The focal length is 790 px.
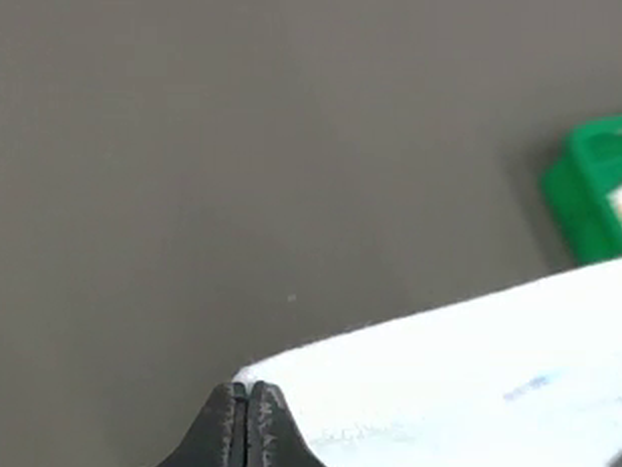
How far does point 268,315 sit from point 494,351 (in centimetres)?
33.8

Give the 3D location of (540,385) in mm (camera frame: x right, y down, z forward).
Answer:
(61, 41, 215)

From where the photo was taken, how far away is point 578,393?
0.22 meters

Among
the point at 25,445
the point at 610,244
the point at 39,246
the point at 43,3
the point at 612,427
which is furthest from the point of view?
the point at 610,244

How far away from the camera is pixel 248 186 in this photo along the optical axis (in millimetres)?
567

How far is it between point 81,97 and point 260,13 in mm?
167

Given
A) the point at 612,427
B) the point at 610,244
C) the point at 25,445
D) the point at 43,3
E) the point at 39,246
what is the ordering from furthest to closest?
the point at 610,244 > the point at 43,3 > the point at 39,246 > the point at 25,445 > the point at 612,427

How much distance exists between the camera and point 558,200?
0.65 metres

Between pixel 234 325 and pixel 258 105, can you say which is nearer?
pixel 234 325

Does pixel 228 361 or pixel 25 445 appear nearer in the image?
pixel 25 445

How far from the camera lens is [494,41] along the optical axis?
0.71 m

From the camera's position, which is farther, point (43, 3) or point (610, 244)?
point (610, 244)

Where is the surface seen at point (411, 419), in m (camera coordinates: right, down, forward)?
(0.026, 0.050, 0.210)

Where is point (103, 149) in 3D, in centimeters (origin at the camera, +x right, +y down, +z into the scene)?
(-14.5, -5.8, 53.4)

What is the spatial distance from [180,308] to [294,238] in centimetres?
10.2

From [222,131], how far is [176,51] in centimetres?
7.1

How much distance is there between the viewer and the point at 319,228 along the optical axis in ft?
1.89

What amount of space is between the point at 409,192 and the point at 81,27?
0.895 ft

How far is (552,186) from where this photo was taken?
0.66 m

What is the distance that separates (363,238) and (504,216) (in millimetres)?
129

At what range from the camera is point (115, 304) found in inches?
19.53

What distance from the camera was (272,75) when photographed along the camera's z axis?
0.61 meters

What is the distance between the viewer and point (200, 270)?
0.53 m
